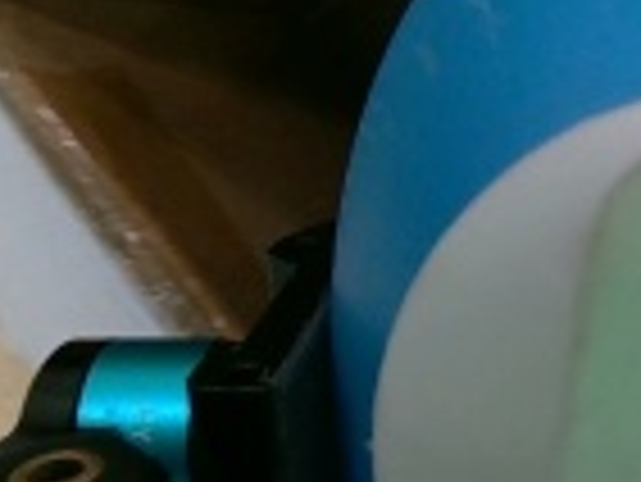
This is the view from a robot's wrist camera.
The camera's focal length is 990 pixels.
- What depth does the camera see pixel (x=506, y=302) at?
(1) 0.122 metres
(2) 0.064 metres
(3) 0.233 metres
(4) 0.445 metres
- 2
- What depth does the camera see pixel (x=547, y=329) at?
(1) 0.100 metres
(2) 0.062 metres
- 2
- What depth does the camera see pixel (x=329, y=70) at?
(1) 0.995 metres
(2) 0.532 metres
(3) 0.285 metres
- 3
